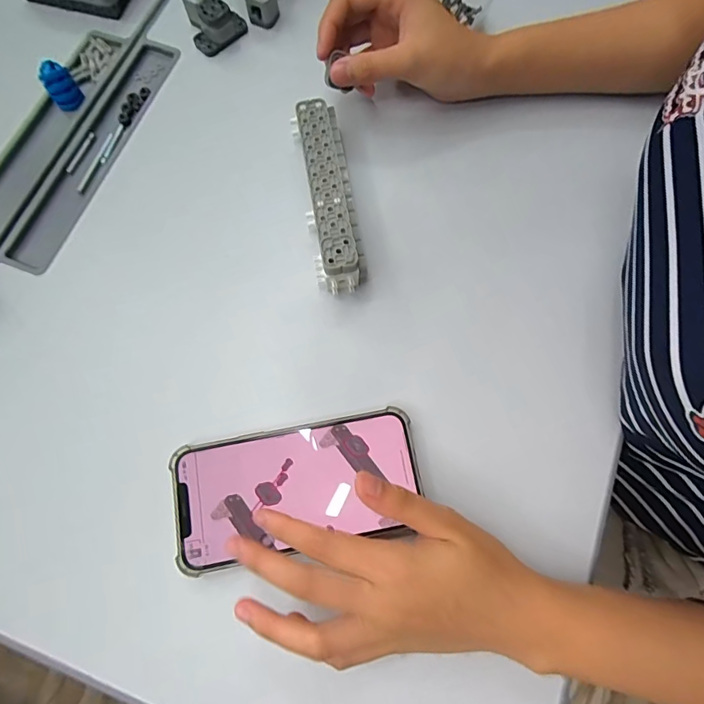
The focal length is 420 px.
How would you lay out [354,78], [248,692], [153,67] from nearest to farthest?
[248,692] < [354,78] < [153,67]

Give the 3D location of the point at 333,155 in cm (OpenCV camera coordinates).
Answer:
(-1.4, -15.1, 32.7)

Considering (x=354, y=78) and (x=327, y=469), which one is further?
(x=354, y=78)

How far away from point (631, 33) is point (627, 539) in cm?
43.9

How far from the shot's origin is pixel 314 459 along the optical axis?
0.939 feet

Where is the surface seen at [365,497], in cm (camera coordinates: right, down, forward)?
(0.7, 8.0, 23.4)

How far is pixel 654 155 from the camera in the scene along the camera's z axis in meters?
0.245

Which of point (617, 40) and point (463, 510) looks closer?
point (463, 510)

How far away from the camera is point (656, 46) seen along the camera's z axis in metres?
0.341

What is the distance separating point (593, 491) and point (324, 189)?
286 mm

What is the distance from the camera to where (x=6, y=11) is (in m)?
0.419

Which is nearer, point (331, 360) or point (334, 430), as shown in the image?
point (334, 430)

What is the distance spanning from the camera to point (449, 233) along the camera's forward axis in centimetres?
34.2

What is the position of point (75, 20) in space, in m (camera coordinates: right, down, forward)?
(-0.263, -0.315, 0.404)

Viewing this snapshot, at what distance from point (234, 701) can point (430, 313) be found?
0.925 ft

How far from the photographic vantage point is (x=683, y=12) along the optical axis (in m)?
0.333

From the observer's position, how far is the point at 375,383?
0.322 metres

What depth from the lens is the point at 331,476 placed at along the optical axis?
0.928 feet

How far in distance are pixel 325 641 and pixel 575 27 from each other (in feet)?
1.538

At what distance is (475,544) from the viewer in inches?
9.52

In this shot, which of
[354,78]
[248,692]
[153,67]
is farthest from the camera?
[153,67]

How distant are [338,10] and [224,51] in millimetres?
135

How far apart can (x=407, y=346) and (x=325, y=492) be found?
0.400 ft
